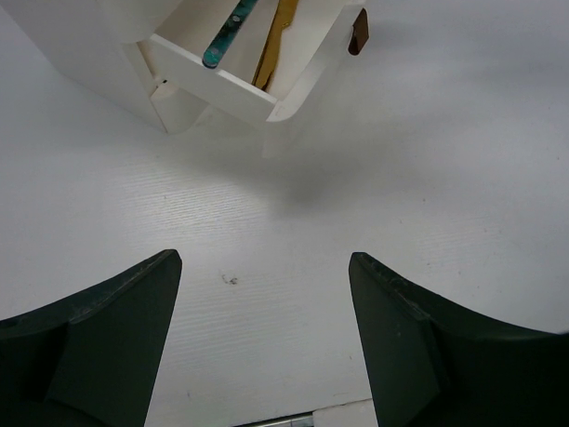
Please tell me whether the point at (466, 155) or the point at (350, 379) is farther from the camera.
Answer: the point at (466, 155)
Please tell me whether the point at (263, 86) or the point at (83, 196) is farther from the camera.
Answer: the point at (83, 196)
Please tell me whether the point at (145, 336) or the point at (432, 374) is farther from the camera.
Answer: the point at (145, 336)
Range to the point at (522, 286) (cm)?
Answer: about 39.4 centimetres
